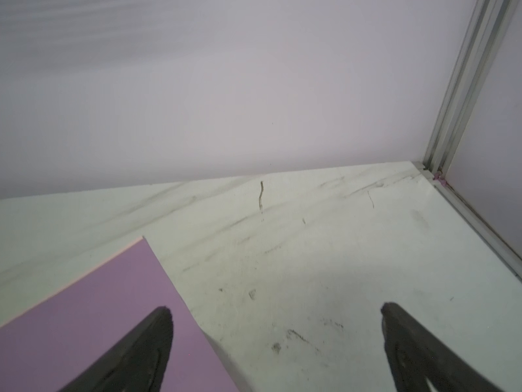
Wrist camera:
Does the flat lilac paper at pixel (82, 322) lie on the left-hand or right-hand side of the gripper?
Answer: left
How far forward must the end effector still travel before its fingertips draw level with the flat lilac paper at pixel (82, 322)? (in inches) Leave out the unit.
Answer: 3.5
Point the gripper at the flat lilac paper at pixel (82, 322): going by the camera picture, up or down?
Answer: down
